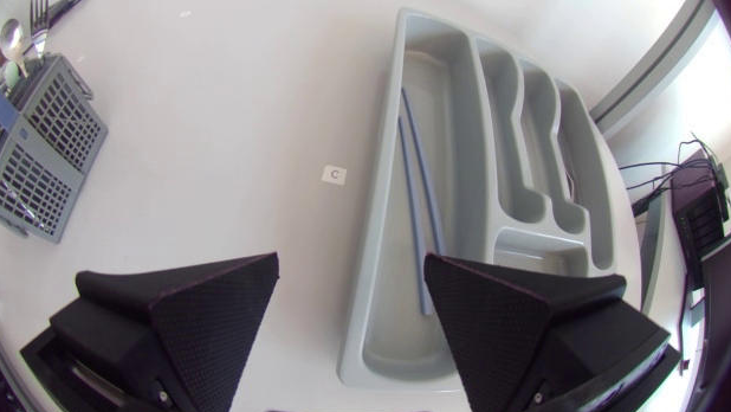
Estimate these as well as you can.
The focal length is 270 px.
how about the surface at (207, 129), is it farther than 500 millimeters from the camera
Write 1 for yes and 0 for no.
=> 0
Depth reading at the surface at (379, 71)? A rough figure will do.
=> 274 millimeters.
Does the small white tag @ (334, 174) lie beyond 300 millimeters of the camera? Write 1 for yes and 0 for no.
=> 0
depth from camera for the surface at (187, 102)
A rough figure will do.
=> 215 millimeters.
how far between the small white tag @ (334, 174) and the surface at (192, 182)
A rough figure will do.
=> 121 millimeters.
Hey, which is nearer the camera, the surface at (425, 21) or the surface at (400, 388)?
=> The surface at (400, 388).
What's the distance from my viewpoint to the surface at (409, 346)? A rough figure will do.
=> 181 millimeters.
